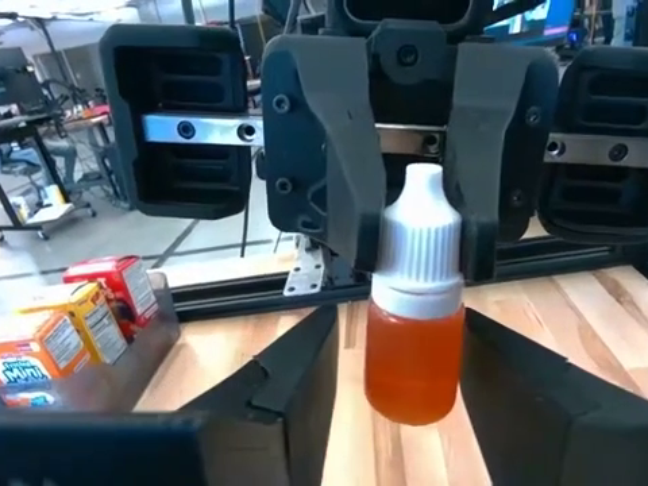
The depth of the surface at [394, 466] is 13.5 in.
Measured point to point, the surface at [490, 219] and the surface at [447, 234] are 0.3 in apart.
Seen from the camera, the surface at [215, 382] lies at a depth of 19.0 in.
